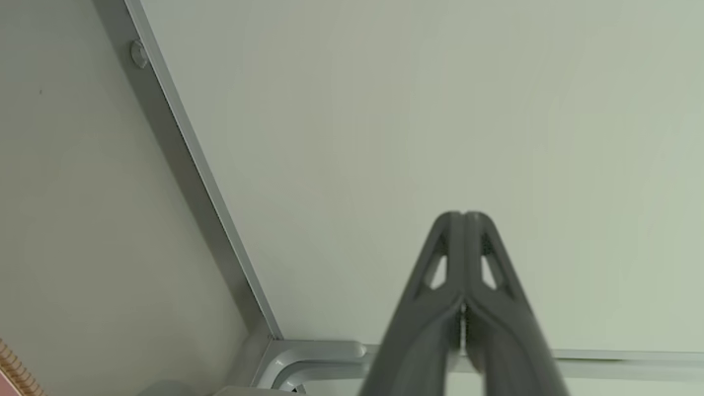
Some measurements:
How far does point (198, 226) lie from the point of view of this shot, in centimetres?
Roughly 86.9 centimetres.

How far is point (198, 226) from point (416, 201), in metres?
Roughly 0.389 metres.

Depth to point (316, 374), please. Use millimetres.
Roughly 996 millimetres.

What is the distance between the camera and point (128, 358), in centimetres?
Roughly 71.4 centimetres.

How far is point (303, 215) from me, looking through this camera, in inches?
Roughly 30.1 inches.

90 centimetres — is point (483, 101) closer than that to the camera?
Yes.

